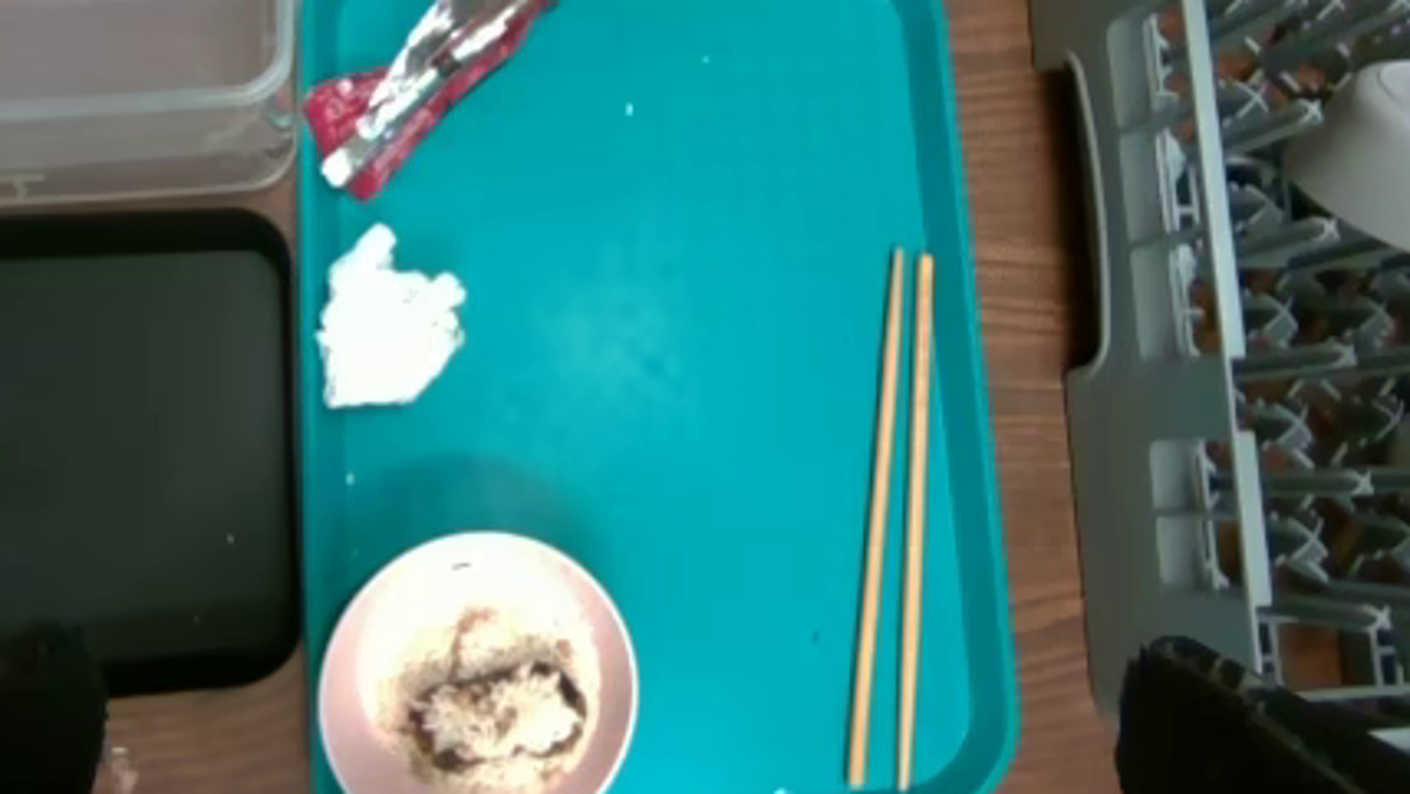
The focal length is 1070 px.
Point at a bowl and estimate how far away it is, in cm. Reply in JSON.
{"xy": [469, 571], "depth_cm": 43.1}
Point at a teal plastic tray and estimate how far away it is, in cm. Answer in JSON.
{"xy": [667, 192], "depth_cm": 49.7}
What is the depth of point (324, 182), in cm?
46.2
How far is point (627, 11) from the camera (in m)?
0.508
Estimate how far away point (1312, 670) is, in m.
0.507
